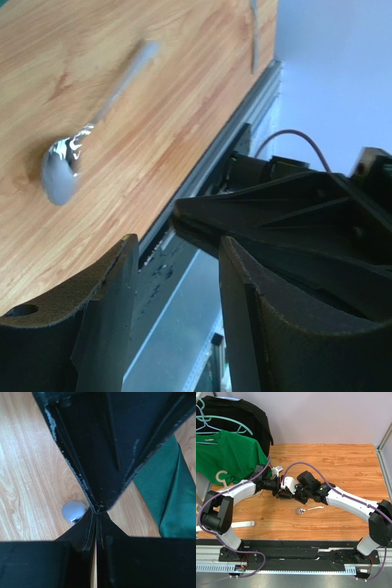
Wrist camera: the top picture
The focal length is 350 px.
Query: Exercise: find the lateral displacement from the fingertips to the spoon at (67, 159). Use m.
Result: 0.081 metres left.
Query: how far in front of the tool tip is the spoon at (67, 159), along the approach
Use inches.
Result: Roughly 4.1 inches.
